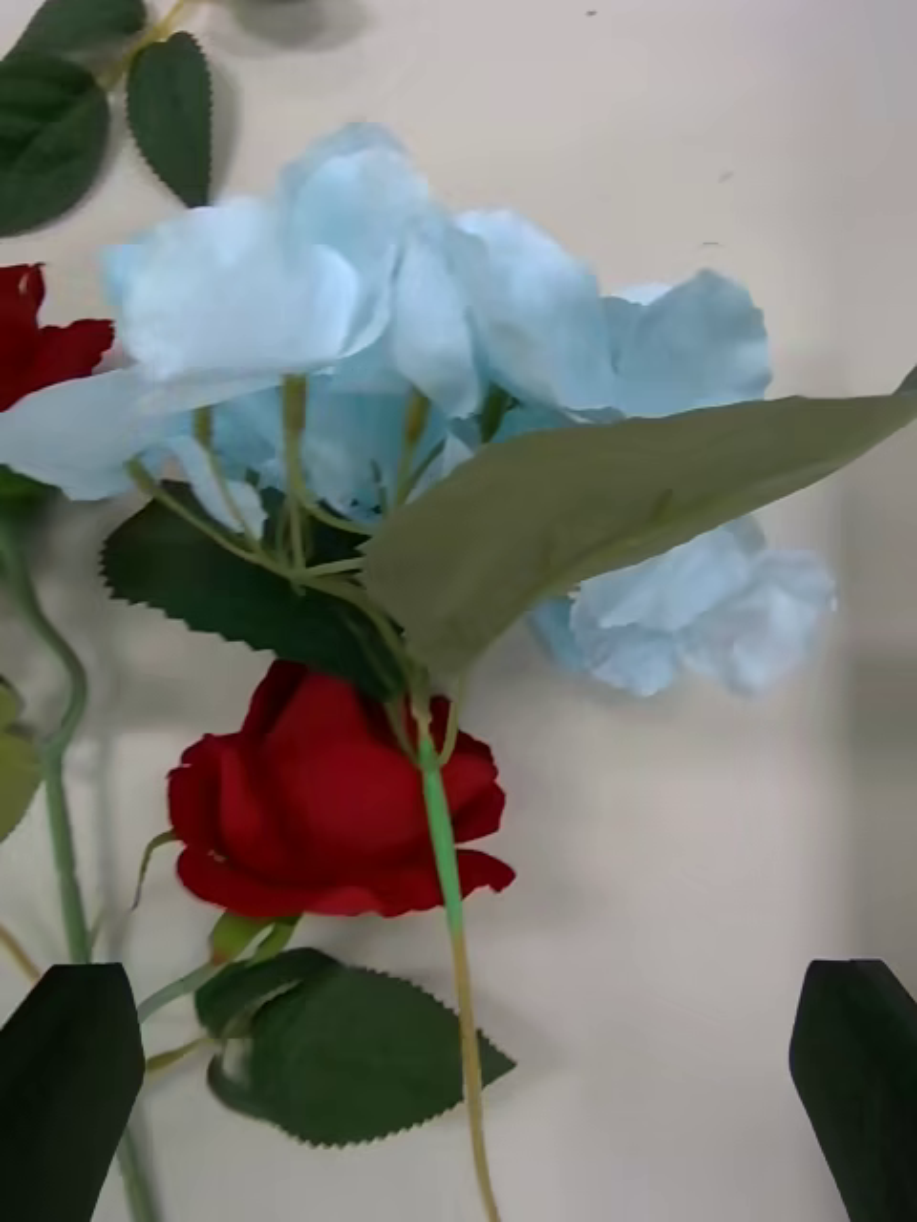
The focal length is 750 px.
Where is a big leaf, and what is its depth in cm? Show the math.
Pixel: (52, 128)
Edge pixels: (54, 60), (54, 216)
Apparent size = 216 − 60 = 156 px
Actual size ≈ 4.9 cm
Depth = focal length × actual size / apparent size = 750 × 4.9 / 156 = 23.6 cm
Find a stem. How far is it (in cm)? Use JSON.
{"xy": [440, 833], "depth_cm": 19.0}
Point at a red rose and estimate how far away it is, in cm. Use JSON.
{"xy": [314, 791], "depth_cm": 18.9}
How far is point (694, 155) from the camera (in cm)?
22.5
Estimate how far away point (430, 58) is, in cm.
23.8
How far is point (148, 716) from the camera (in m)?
0.24
